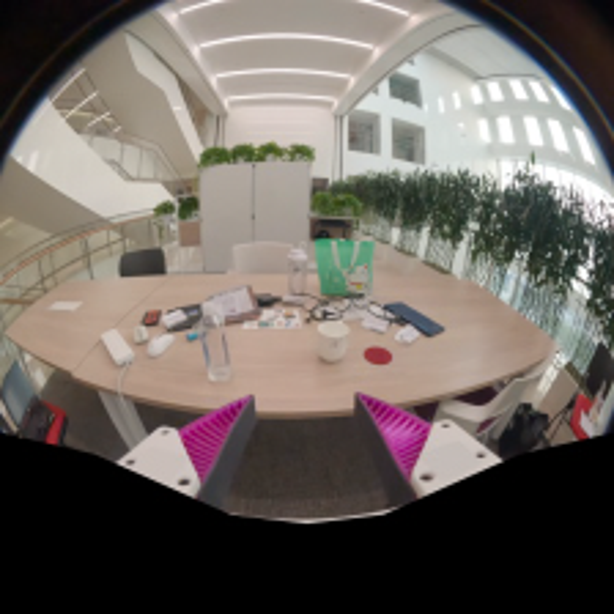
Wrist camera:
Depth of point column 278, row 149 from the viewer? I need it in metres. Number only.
2.740
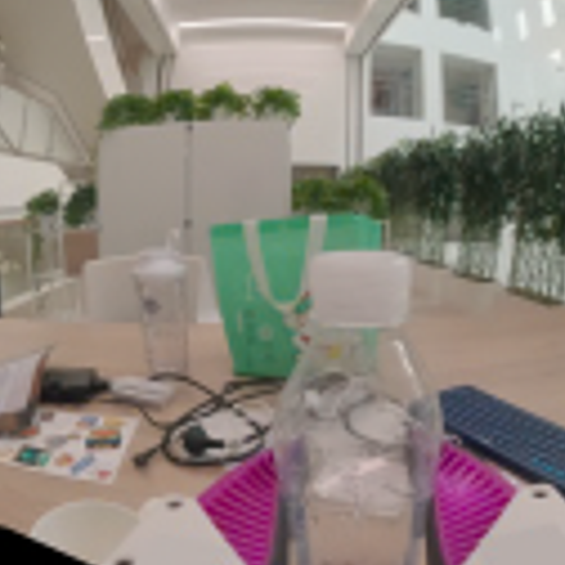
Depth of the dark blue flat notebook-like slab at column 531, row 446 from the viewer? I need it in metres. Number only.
0.350
